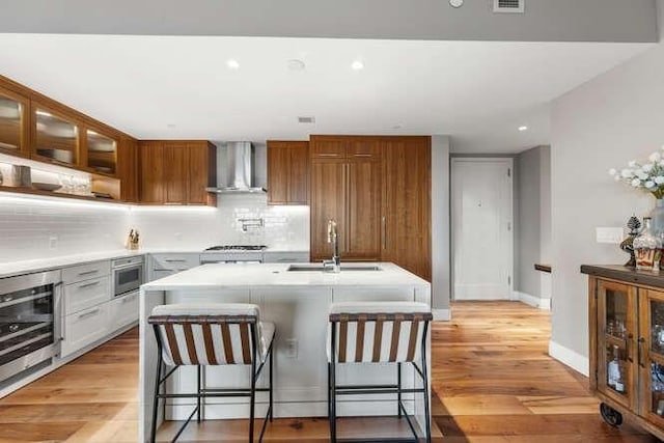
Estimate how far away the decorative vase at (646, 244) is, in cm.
211.3
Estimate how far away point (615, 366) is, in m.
2.203
